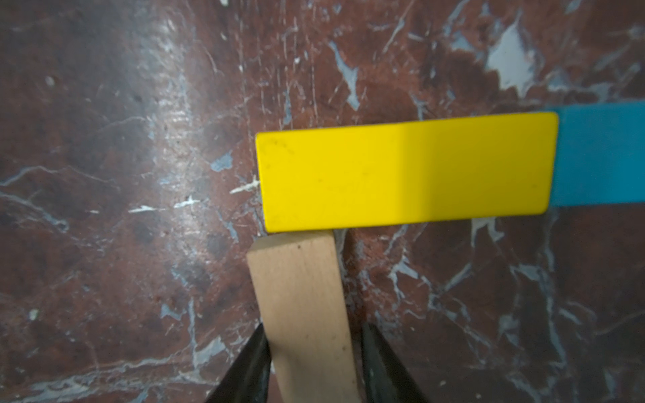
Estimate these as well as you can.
The spot at pixel (100, 210) appears at a camera distance of 9 cm.
The estimated depth of the spot at pixel (395, 335) from the camera is 10 cm.
The distance from the spot at pixel (156, 293) to the spot at pixel (395, 335) is 10 cm.
The camera sees the spot at pixel (72, 295) at a depth of 9 cm.
The distance between the lens and the spot at pixel (398, 288) is 9 cm.
From where the picture was taken, the spot at pixel (571, 118) is about 7 cm away.
